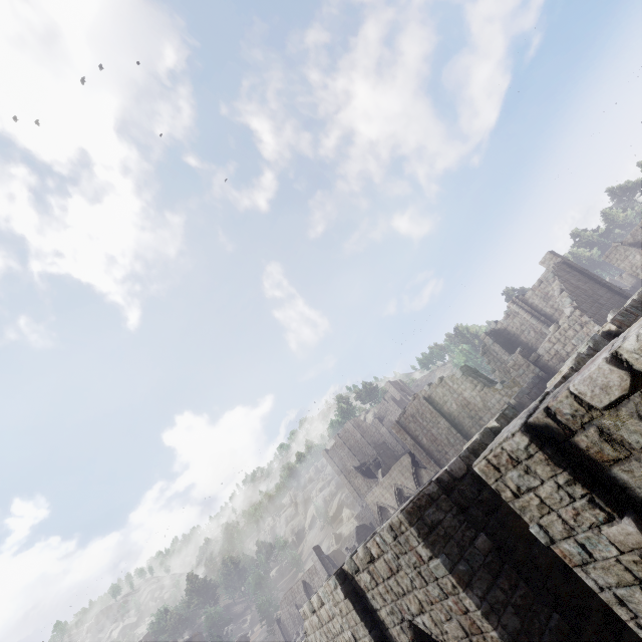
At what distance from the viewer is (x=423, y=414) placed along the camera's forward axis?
103 feet

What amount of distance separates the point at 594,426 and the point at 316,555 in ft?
162

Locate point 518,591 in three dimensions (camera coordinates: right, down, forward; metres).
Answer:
(3.93, 5.39, 6.40)

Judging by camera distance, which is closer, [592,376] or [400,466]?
[592,376]

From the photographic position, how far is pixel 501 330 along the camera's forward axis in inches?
1310

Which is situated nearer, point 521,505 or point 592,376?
point 592,376

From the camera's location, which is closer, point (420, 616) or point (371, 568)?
point (420, 616)

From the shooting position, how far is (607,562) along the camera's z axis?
4.10 metres

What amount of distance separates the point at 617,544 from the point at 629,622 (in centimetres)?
119

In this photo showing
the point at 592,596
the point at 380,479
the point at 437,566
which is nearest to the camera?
the point at 437,566

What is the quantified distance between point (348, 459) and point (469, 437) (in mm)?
40547

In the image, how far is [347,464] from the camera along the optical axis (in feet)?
210

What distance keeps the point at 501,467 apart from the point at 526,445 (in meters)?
0.68

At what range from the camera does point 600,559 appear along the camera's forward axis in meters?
4.16

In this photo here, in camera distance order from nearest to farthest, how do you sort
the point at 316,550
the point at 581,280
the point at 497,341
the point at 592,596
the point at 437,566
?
1. the point at 437,566
2. the point at 592,596
3. the point at 581,280
4. the point at 497,341
5. the point at 316,550

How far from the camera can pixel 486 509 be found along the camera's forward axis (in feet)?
25.9

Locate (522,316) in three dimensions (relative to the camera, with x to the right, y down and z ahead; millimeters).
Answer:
(19570, -439, 31234)

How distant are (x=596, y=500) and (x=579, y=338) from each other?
21323mm

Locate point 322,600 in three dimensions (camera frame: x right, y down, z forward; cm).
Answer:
(6, 1029, 1182)

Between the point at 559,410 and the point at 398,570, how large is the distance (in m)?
6.44

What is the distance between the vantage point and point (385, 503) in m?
37.1

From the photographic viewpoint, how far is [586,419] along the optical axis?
404cm

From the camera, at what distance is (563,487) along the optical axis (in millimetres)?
4246
